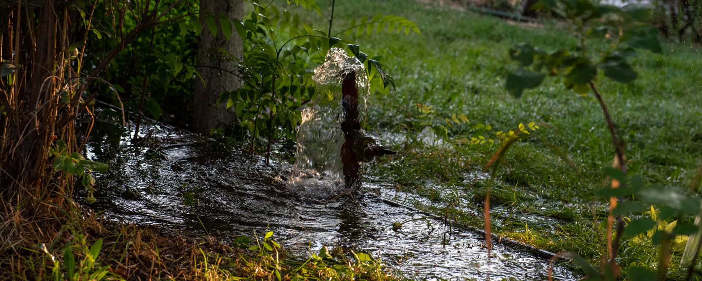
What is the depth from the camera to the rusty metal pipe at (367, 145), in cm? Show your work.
Opposite edges: (350, 70), (393, 155)
Real size parallel to the image plane ~ 20.6 cm
Size in the image = sqrt((393 - 350)**2 + (155 - 70)**2) = 95 px
Focal length ~ 2420 px
Distance = focal length * real size / size in the image = 2420 * 20.6 / 95 = 524.8 cm
